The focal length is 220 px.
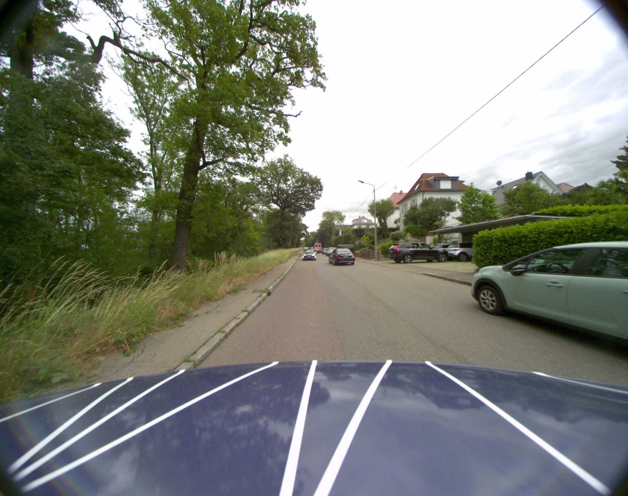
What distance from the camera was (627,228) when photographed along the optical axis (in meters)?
5.07

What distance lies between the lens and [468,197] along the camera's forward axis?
24.0 m

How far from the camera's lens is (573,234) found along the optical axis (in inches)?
238

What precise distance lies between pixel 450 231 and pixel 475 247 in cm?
1347

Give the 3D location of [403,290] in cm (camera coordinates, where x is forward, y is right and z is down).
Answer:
(814, 326, 149)

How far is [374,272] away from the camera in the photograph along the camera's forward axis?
1403cm

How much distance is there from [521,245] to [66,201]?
12643 millimetres

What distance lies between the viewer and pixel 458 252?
18376 millimetres

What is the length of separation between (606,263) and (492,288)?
1.66 meters

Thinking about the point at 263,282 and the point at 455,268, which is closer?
the point at 263,282

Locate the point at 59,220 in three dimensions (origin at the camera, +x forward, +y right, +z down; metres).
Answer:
(7.93, -9.19, -1.10)

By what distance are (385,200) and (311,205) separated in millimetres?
15131

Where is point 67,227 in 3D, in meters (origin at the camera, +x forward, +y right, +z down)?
(8.31, -9.35, -0.87)

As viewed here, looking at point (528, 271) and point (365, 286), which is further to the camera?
point (365, 286)

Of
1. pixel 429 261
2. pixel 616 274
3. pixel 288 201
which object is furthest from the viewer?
pixel 288 201

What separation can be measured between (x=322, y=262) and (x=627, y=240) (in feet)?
68.1

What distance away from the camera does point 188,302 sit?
5.30m

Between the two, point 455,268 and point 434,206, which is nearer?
point 455,268

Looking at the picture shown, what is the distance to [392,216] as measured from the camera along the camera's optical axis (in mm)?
46355

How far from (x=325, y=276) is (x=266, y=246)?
87.3ft

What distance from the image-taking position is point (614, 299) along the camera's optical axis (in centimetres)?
271

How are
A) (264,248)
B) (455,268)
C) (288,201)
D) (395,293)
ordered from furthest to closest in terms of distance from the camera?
(288,201) > (264,248) > (455,268) > (395,293)

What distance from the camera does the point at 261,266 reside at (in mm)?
14083
